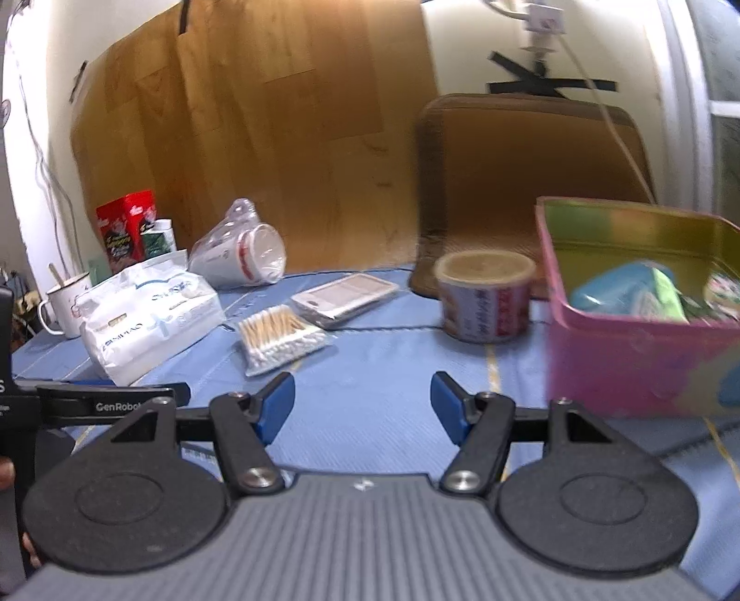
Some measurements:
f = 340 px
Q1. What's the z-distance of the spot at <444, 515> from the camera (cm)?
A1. 4.7

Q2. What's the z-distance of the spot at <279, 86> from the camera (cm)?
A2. 45.4

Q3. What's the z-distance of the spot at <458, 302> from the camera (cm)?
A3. 26.2

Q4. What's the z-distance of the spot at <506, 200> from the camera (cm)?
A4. 43.1

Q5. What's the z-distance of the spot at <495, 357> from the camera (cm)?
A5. 24.2

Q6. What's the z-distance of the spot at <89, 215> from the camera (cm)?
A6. 59.2

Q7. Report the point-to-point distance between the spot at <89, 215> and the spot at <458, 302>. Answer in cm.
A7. 79.2

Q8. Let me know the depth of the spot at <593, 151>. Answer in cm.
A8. 36.9

